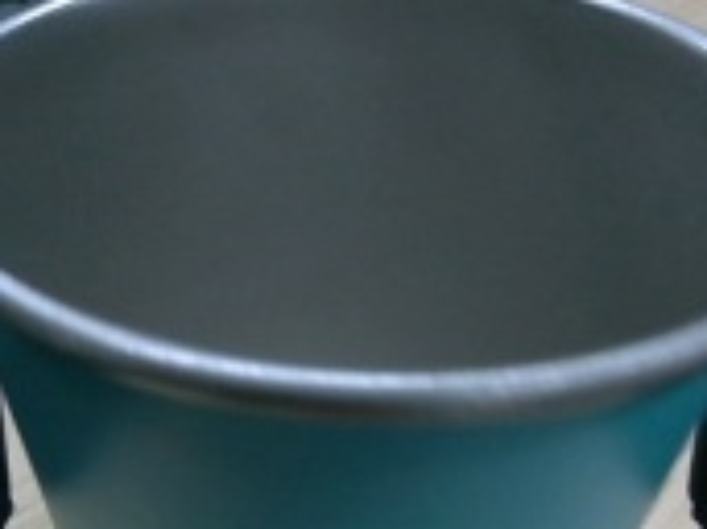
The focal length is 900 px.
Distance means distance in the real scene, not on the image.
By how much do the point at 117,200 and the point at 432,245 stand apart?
1.69 inches

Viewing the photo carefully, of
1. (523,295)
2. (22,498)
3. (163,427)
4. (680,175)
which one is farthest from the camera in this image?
(22,498)

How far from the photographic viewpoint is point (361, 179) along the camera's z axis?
0.12 m

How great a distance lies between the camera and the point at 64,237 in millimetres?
95

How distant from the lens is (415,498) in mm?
61

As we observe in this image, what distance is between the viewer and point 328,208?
122mm

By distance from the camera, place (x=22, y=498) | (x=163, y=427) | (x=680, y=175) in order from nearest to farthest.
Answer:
(x=163, y=427) < (x=680, y=175) < (x=22, y=498)

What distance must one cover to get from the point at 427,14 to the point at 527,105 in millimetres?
15

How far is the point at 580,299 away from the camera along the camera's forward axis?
0.334 feet

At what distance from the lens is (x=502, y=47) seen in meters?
0.10

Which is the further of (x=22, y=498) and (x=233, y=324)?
(x=22, y=498)

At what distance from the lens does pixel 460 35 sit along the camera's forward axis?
0.10m

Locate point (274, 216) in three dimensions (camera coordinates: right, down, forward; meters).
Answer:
(-0.011, -0.006, 0.121)

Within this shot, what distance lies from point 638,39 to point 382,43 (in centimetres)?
3.0

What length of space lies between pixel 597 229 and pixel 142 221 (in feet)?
0.17

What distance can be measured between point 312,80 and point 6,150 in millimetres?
40

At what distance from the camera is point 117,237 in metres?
0.10

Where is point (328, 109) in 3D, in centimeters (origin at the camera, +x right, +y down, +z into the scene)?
(-0.3, -1.9, 11.4)

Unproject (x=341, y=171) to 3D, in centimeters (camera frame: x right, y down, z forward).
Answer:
(-0.2, -1.2, 11.9)

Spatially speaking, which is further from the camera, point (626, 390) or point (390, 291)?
point (390, 291)

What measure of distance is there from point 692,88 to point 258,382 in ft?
0.19

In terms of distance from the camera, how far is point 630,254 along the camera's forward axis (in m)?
0.10

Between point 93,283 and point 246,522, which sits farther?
point 93,283
